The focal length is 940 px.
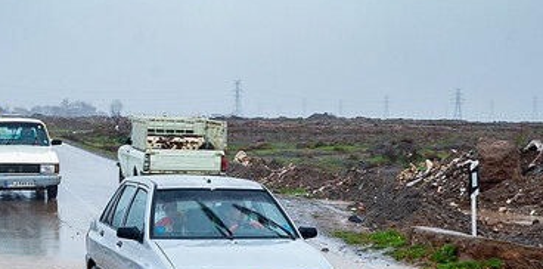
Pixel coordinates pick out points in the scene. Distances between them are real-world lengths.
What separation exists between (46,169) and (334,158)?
21.8m

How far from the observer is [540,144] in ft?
91.3

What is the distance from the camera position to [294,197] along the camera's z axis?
1038 inches

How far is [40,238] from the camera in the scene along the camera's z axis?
1606 cm

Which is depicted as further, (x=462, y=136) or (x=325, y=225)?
(x=462, y=136)

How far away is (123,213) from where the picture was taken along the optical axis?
975cm

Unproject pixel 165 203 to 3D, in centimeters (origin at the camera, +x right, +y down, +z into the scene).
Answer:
(-103, 67, 912)

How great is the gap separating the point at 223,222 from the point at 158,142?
1647 centimetres

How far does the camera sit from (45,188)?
21.9 metres

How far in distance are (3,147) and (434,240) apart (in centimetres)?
1167

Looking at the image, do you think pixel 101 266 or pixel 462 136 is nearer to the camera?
pixel 101 266

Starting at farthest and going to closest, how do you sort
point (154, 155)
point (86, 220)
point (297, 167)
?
point (297, 167) > point (154, 155) > point (86, 220)

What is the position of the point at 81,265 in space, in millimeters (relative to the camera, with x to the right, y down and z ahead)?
(-2765, 1904, 13538)

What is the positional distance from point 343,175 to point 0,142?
35.9 ft

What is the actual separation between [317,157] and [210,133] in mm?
17193

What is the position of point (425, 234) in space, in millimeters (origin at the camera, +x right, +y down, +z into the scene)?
(2543, 1647, 15615)

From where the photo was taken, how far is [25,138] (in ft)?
75.9

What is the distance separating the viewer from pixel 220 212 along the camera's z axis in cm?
919

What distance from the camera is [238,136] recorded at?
238 ft

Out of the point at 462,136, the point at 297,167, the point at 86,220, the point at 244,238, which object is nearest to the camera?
the point at 244,238

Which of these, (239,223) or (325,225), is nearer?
(239,223)

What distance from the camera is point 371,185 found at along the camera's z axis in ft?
86.5

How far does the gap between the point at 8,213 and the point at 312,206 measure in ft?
25.7
